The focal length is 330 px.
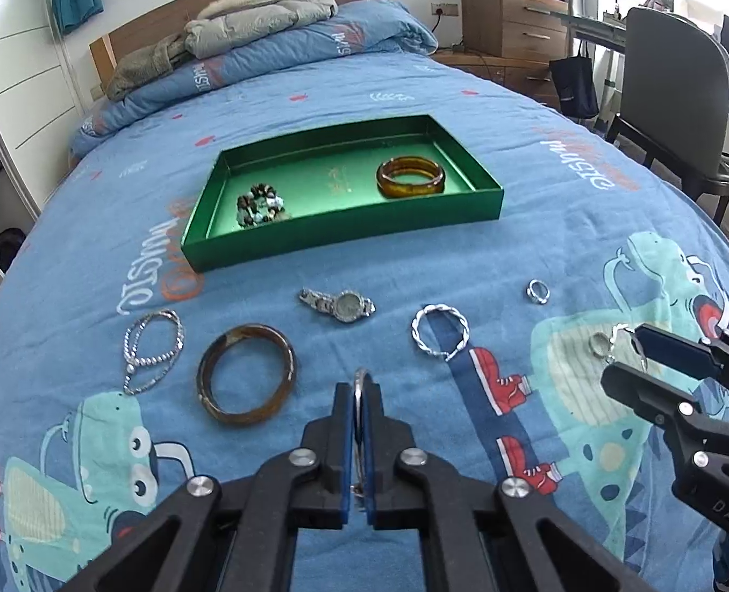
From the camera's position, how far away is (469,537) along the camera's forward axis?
4.8 cm

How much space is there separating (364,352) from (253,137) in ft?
1.54

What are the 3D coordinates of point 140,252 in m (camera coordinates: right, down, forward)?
(-0.267, -0.054, 0.325)

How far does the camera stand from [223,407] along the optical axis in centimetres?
20.5

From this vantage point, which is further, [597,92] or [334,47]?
[597,92]

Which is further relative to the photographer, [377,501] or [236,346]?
[236,346]

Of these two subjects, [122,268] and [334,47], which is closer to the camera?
[122,268]

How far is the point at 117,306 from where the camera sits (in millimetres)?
272

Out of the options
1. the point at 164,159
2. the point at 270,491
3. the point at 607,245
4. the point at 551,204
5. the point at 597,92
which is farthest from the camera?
the point at 597,92

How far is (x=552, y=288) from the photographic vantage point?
23.9cm

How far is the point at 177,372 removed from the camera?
0.732ft

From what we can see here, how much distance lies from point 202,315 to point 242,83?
107.0 cm

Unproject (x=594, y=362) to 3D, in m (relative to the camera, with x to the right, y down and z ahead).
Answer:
(0.170, 0.047, 0.197)

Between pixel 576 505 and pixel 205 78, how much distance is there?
1.41 m

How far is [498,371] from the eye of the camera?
0.20 m

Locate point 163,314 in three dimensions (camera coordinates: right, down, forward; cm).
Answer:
(-18.1, 1.6, 25.8)

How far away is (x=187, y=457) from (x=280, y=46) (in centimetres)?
130.5

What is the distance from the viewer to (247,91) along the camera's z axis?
31.76 inches

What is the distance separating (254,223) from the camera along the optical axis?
1.031 feet

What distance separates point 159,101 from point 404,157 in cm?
116.2

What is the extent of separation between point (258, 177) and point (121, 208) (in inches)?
10.38

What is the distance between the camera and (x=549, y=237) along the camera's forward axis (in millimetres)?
276

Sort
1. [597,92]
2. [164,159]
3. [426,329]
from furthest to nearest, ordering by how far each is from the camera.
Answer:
[597,92] → [164,159] → [426,329]
